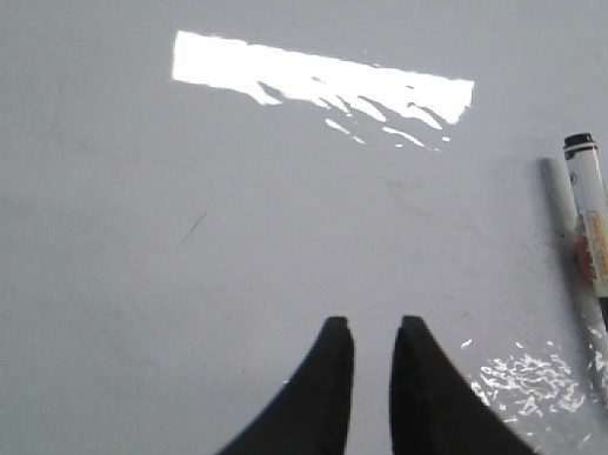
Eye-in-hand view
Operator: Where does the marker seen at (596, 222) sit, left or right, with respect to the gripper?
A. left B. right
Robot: B.
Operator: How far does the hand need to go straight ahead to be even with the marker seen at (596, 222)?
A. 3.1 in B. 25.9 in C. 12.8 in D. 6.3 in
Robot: D.
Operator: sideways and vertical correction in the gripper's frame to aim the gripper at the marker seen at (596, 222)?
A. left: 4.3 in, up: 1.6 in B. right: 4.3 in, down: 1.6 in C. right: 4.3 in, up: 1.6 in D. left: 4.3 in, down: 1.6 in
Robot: B.
